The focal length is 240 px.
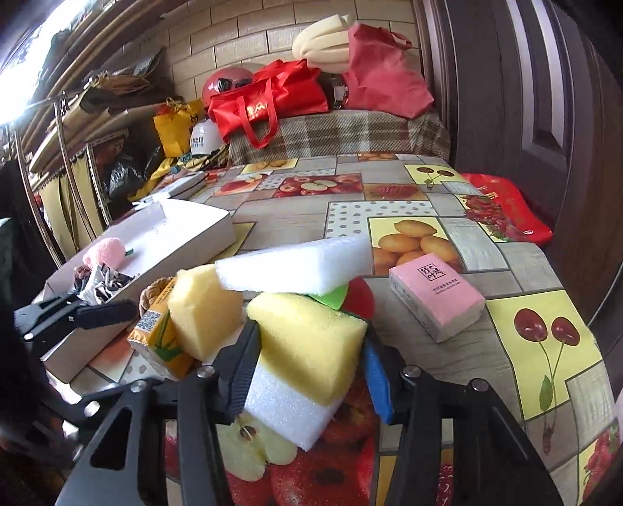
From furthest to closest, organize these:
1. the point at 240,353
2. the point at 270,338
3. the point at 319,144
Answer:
the point at 319,144 > the point at 270,338 > the point at 240,353

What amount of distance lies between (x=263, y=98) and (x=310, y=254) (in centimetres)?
74.4

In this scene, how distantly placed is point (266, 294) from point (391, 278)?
0.12 m

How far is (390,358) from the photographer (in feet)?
0.28

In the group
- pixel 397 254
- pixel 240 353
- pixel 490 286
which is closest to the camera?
pixel 240 353

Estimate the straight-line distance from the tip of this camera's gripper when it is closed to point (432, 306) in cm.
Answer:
8.8

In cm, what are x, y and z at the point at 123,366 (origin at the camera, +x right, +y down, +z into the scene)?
(-17.2, 9.5, 15.9)

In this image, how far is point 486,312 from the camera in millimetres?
162

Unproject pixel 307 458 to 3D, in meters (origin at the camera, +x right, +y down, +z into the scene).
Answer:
(-0.001, 0.110, 0.104)

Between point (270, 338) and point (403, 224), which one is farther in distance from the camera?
point (403, 224)

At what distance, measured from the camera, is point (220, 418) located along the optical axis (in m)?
0.06

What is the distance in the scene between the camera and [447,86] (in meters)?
0.52

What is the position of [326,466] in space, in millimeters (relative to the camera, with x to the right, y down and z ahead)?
(10, 113, 98)

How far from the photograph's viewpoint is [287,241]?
29.4cm

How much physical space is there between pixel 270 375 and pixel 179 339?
0.241ft

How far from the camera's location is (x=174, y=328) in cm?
14.1

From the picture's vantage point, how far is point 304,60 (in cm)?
55.8

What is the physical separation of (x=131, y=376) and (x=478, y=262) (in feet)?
1.17

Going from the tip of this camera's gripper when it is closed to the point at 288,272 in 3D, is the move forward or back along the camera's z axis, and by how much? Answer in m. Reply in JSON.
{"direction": "back", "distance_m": 0.021}

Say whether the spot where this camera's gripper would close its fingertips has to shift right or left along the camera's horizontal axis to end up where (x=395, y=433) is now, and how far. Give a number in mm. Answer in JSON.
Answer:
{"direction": "right", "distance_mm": 49}

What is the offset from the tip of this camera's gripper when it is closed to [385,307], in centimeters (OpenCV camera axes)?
(6.3, 0.0, 6.2)

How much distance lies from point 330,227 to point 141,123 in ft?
4.40

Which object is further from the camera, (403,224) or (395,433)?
(403,224)

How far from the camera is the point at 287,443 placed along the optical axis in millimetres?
112

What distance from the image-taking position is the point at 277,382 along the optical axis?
115 mm

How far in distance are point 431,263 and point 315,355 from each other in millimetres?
136

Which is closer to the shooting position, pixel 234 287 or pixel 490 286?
pixel 234 287
